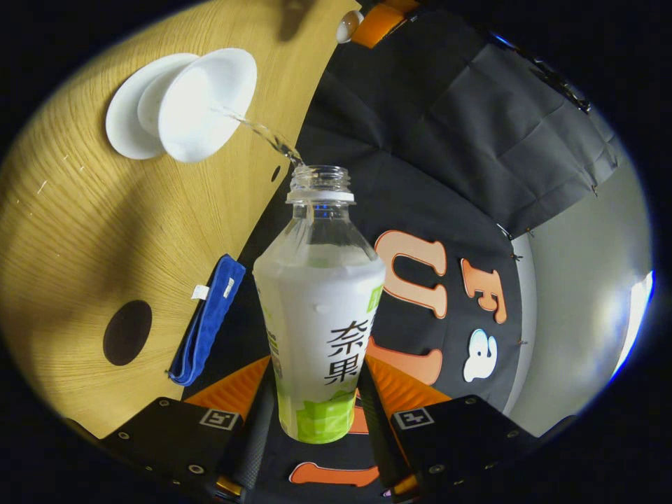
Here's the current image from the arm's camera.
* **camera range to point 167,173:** 0.14 m
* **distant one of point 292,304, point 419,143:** point 419,143
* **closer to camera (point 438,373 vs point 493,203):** point 438,373
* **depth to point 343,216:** 0.09 m
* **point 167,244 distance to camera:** 0.19 m
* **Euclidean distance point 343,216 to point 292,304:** 0.05 m
